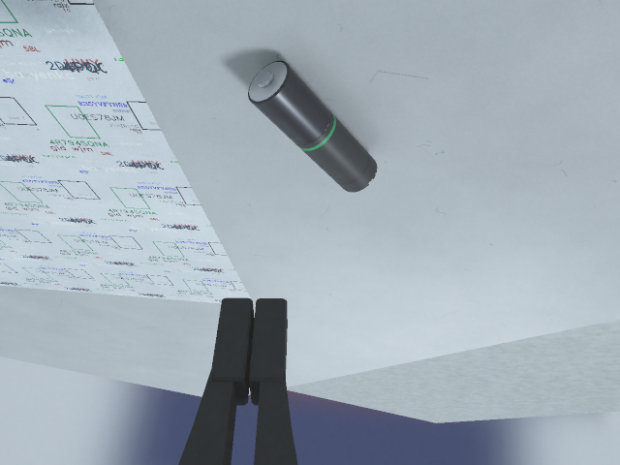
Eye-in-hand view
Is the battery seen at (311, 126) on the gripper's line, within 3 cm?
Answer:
Yes
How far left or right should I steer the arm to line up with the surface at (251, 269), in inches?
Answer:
0.8 in left
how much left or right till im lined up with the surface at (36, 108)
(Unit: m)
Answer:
0.080 m left
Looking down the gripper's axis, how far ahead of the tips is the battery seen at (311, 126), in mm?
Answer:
60 mm
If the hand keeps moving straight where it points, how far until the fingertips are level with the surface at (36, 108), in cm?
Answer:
8.8 cm
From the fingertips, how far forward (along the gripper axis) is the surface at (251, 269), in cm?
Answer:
12.4 cm
